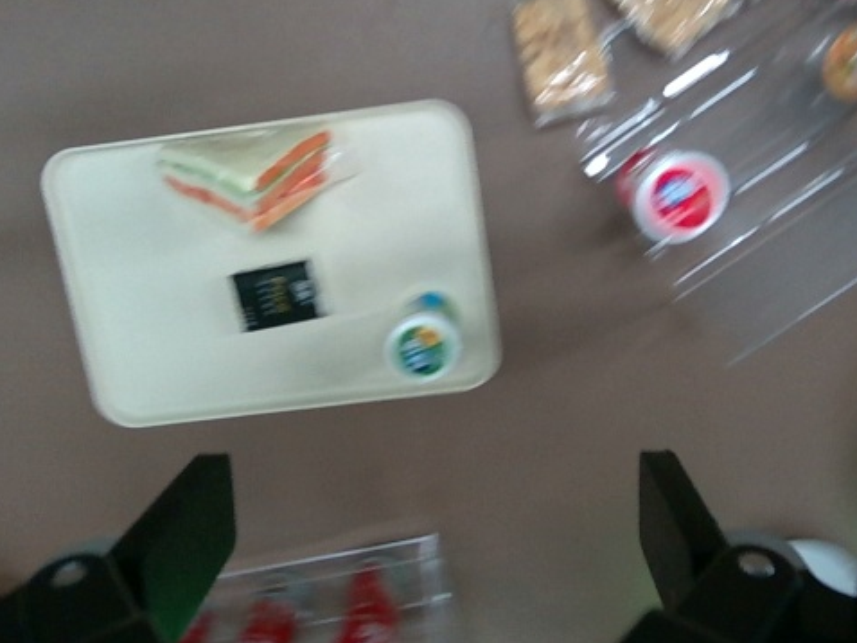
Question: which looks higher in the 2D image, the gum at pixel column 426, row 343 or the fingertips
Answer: The gum at pixel column 426, row 343 is higher in the 2D image.

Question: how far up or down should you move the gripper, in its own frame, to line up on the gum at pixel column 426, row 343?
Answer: Move the gripper 9.7 cm down.

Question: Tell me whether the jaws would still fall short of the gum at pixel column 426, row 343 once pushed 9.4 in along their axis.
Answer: yes

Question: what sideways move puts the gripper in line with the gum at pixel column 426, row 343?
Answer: My estimate is 4.0 cm to the left.

